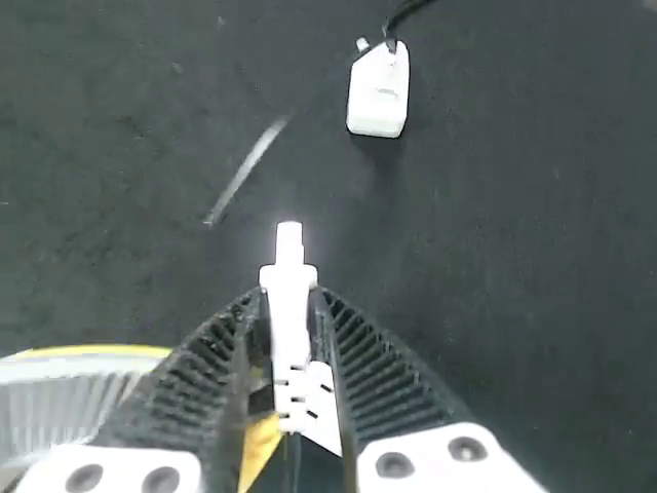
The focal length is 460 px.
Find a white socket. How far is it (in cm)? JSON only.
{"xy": [379, 91], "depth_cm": 22.6}
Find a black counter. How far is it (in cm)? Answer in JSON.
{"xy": [513, 258], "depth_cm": 23.7}
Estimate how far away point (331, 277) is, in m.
0.23
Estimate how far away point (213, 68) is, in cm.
25.3
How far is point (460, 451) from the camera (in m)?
0.08
